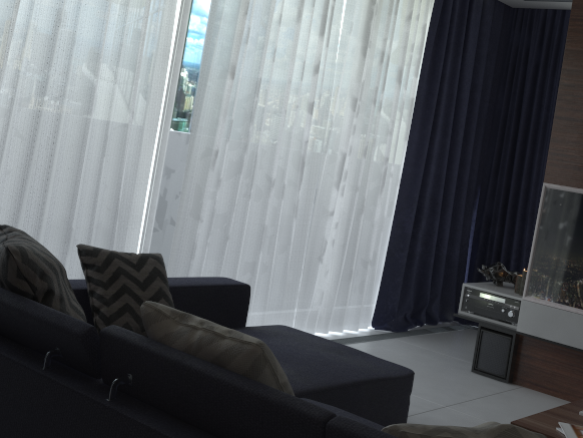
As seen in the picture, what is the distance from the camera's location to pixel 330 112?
547cm

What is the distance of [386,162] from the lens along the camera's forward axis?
5.96m

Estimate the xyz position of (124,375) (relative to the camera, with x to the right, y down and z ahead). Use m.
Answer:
(-0.46, 0.42, 2.51)

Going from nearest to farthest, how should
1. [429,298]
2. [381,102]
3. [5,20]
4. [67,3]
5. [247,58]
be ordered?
[5,20], [67,3], [247,58], [381,102], [429,298]

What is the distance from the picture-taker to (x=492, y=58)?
683 centimetres

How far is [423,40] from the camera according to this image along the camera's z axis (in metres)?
6.06

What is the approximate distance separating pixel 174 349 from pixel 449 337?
4292mm

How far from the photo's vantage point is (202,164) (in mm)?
4741

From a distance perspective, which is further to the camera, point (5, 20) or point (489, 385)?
point (489, 385)

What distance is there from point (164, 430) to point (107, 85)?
2.35 m

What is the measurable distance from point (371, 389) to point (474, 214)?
365 centimetres

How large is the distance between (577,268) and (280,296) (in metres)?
1.75

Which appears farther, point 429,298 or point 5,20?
point 429,298

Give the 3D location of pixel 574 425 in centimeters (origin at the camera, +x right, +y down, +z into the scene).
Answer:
(103, 75, 325)

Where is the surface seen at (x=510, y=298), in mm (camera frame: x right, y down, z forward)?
(1336, 481, 5407)

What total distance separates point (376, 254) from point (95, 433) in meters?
3.87

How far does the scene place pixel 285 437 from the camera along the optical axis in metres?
2.12

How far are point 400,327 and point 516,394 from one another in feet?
4.81

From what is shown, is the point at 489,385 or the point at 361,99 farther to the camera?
the point at 361,99

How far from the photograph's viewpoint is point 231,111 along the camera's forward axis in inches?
190

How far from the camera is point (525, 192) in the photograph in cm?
680

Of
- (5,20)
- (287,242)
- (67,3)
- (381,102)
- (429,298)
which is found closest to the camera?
(5,20)

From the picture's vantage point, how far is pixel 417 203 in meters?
6.44
